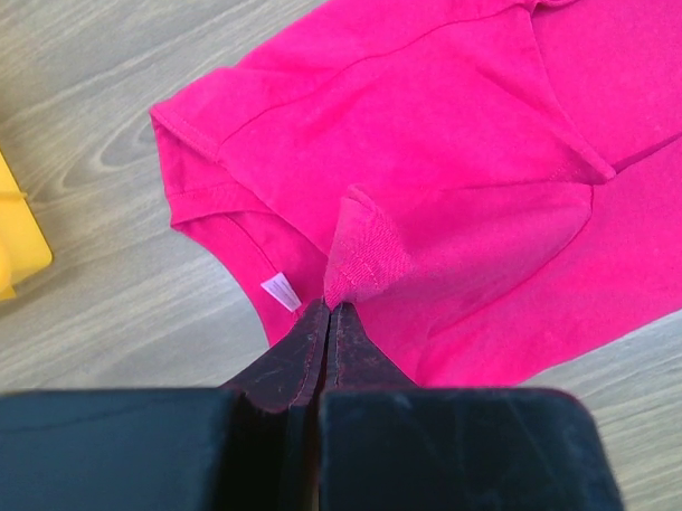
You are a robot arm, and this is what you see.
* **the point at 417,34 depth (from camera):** 10.3 in.
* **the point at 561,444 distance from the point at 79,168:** 14.1 in.
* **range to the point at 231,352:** 12.2 in.
